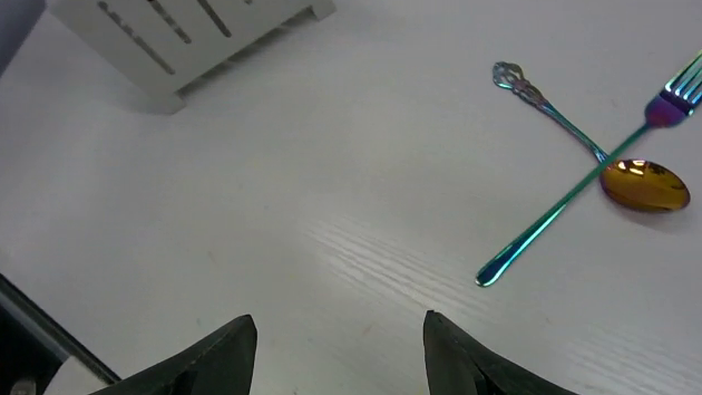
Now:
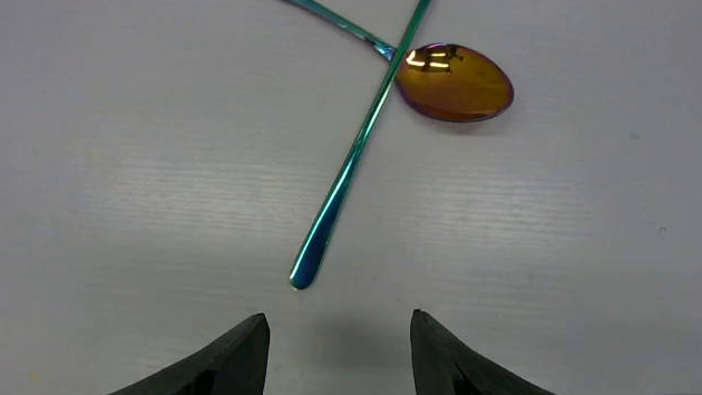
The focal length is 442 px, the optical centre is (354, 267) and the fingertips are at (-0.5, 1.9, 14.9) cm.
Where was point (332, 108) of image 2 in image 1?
[548, 181]
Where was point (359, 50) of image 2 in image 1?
[581, 150]
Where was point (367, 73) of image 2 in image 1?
[581, 166]
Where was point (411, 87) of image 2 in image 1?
[610, 180]
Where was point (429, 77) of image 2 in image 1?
[626, 177]
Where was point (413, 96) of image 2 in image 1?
[611, 186]
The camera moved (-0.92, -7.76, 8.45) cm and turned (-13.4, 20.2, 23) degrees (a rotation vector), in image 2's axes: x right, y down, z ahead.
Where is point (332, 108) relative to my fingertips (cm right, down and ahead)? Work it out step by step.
Match in image 1: (548, 181)
Lens distortion: small
Corrected for the turn = (548, 181) rotated by (13.4, -20.2, -23) degrees = (324, 38)
Disparity in y = 38 - 108 = -70 px
Pixels from centre = 38 - 267 = -229 px
Depth = (focal length * move down - pixels from centre * move ahead) / disparity = (442 * (-7.76) - (-229) * 8.45) / (-70) = (-3429.92 - (-1935.05)) / (-70) = -1494.87 / (-70) = 21.4 cm
Right of the camera = (x - centre x) * depth / focal length = (332 - 354) * 21.4 / 442 = -1.1 cm
Down from the camera = (y - centre y) * depth / focal length = (108 - 267) * 21.4 / 442 = -7.7 cm
From the fingertips = (right, down, depth) - fingertips = (-1.1, -7.7, 21.4) - (-0.5, 1.9, 14.9) = (-0.6, -9.6, 6.5) cm
Would the fingertips close on that exact spot? no
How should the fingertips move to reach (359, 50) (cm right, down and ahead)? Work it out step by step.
Match in image 1: (581, 150)
Lens distortion: small
Corrected for the turn = (581, 150) rotated by (13.4, -20.2, -23) degrees = (342, -4)
Disparity in y = -4 - 50 = -54 px
Pixels from centre = -4 - 267 = -271 px
Depth = (focal length * move down - pixels from centre * move ahead) / disparity = (442 * (-7.76) - (-271) * 8.45) / (-54) = (-3429.92 - (-2289.95)) / (-54) = -1139.97 / (-54) = 21.1 cm
Right of the camera = (x - centre x) * depth / focal length = (359 - 354) * 21.1 / 442 = 0.2 cm
Down from the camera = (y - centre y) * depth / focal length = (50 - 267) * 21.1 / 442 = -10.4 cm
From the fingertips = (right, down, depth) - fingertips = (0.2, -10.4, 21.1) - (-0.5, 1.9, 14.9) = (0.7, -12.3, 6.2) cm
Would the fingertips close on that exact spot? no
